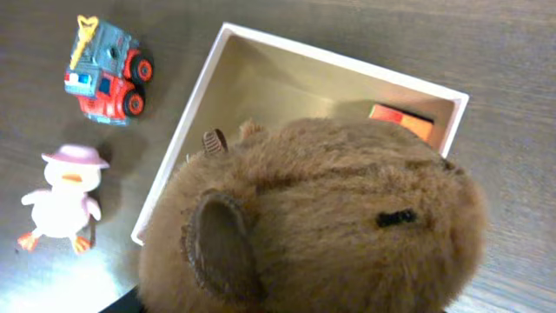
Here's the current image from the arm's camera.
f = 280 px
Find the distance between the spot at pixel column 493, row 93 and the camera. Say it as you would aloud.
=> twenty-seven centimetres
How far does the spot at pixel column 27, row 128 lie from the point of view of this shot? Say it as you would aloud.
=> thirty-nine centimetres
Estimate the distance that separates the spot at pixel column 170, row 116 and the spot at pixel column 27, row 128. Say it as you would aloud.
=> twenty-two centimetres
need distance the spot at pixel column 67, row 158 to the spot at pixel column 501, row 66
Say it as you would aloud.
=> forty-six centimetres
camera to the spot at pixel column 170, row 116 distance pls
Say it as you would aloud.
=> thirty-five centimetres
